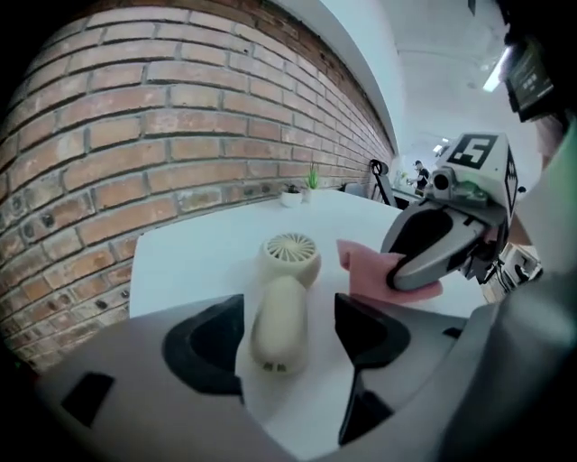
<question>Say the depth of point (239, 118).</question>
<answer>26.8 centimetres</answer>
